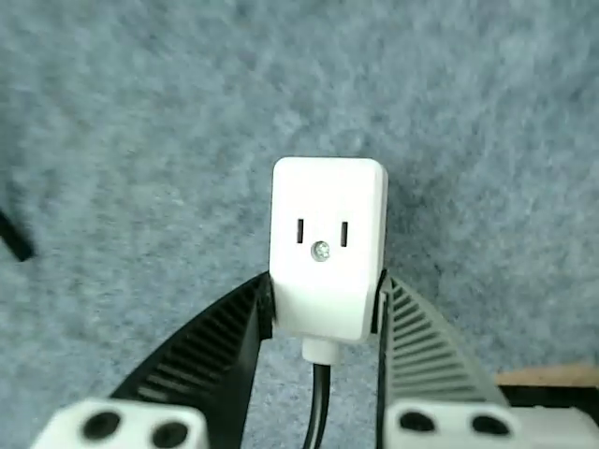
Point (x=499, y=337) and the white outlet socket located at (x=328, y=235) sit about 8.7 centimeters from each other.
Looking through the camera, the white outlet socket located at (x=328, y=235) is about 11.9 centimeters away.
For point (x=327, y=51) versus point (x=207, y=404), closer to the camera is point (x=207, y=404).
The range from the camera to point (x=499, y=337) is 15.9 centimeters.
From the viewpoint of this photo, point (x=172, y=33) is 11.6 centimeters away.
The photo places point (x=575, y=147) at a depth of 12.9 centimeters.
